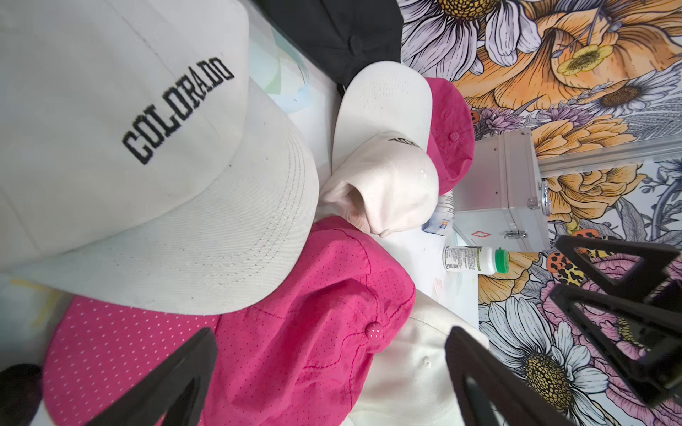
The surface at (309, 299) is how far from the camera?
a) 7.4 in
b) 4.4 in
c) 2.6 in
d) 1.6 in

a

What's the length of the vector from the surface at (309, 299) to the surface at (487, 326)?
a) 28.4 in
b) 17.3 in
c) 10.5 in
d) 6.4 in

a

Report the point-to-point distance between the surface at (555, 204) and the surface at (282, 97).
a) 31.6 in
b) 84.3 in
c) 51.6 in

a

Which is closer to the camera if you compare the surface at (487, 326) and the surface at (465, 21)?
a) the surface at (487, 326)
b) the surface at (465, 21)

b

